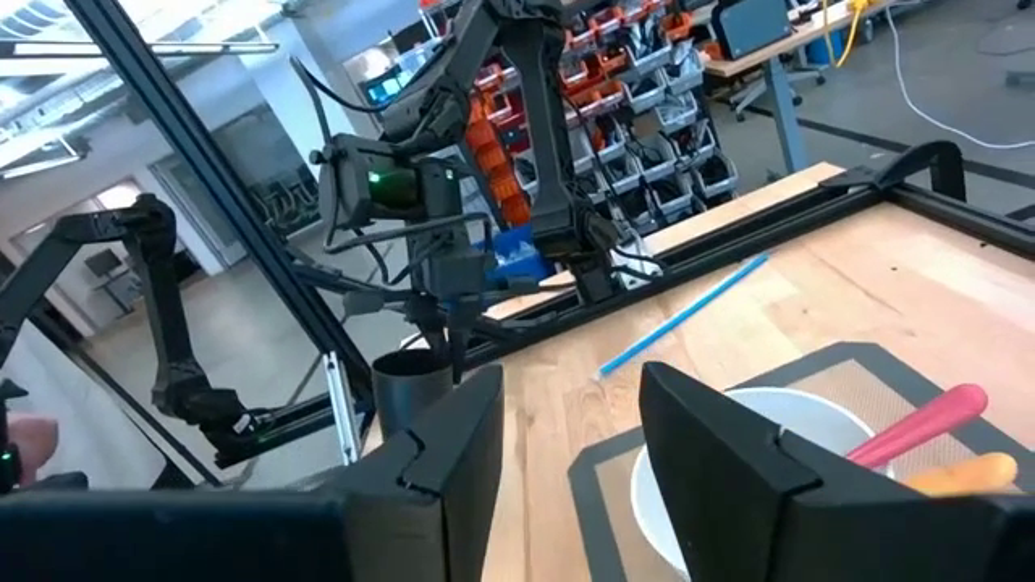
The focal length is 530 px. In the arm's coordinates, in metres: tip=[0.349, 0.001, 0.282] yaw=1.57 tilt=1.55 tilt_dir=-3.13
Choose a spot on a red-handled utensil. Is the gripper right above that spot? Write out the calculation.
Red-handled utensil: at (954, 409)
Spot straight below the gripper: below the picture
Gap right in the picture ≈ 0.146 m
Gap up in the picture ≈ 0.126 m
Picture right, in the arm's axes = (cos(yaw), sin(yaw)) = (cos(1.57), sin(1.57)) = (0.001, 1.000)
Picture up, in the arm's axes = (-sin(yaw), cos(yaw)) = (-1.000, 0.001)
Move = gap right × picture right + gap up × picture up = 0.146 × (0.001, 1.000) + 0.126 × (-1.000, 0.001) = (-0.126, 0.146) m
New position = tip + move = (0.349, 0.001) + (-0.126, 0.146) = (0.223, 0.147) m
Length of the move = √((-0.126)² + 0.146²) = 0.193 m
Lined up (within 0.02 m)? 0.193 ≥ 0.02, so no
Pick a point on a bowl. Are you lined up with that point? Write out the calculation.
Bowl: at (796, 409)
Spot straight below the gripper: below the picture
Gap right in the picture ≈ 0.095 m
Gap up in the picture ≈ 0.206 m
Picture right, in the arm's axes = (cos(yaw), sin(yaw)) = (cos(1.57), sin(1.57)) = (0.001, 1.000)
Picture up, in the arm's axes = (-sin(yaw), cos(yaw)) = (-1.000, 0.001)
Move = gap right × picture right + gap up × picture up = 0.095 × (0.001, 1.000) + 0.206 × (-1.000, 0.001) = (-0.206, 0.095) m
New position = tip + move = (0.349, 0.001) + (-0.206, 0.095) = (0.143, 0.096) m
Length of the move = √((-0.206)² + 0.095²) = 0.227 m
Lined up (within 0.02 m)? 0.227 ≥ 0.02, so no
